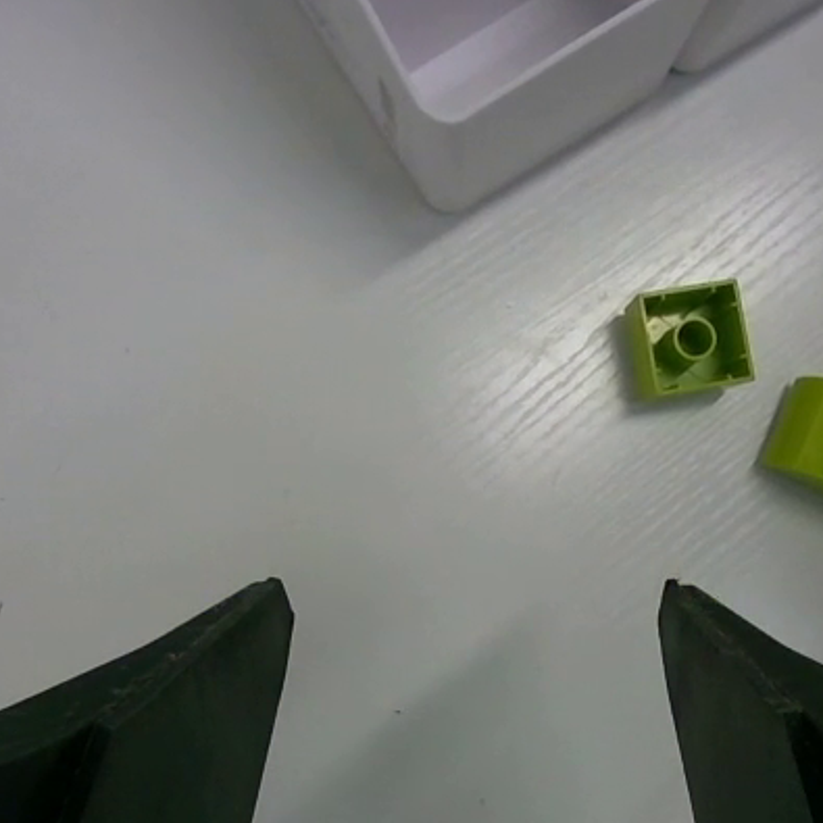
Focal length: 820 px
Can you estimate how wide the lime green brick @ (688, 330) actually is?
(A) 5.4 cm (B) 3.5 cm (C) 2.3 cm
B
